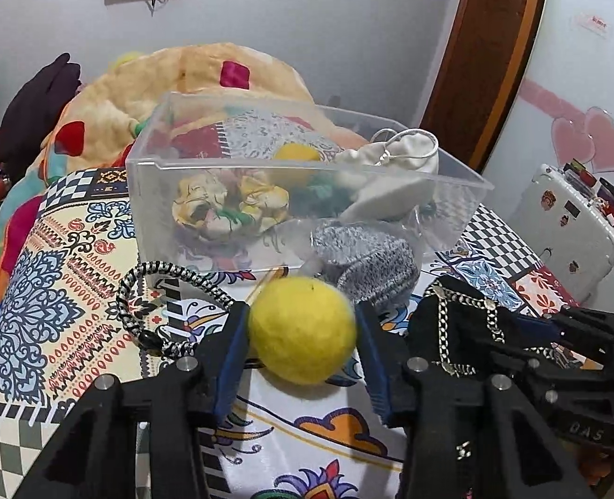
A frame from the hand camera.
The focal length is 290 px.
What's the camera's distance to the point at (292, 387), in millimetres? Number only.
122

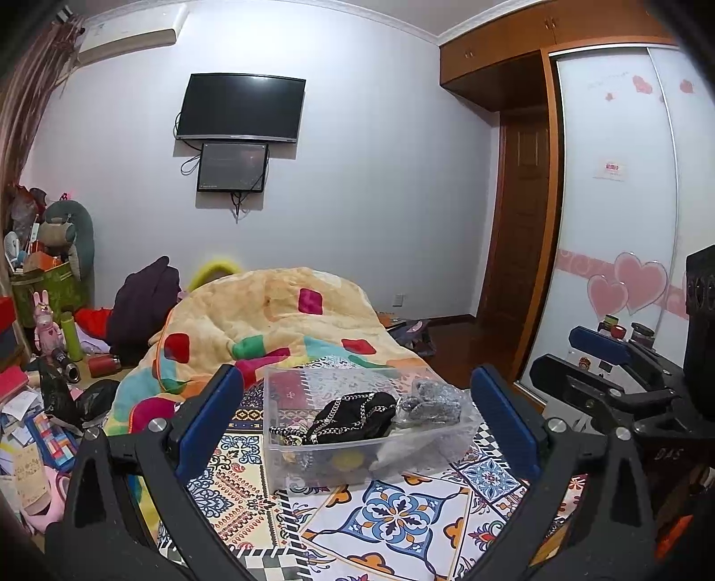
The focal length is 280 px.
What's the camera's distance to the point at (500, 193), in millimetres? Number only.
2054

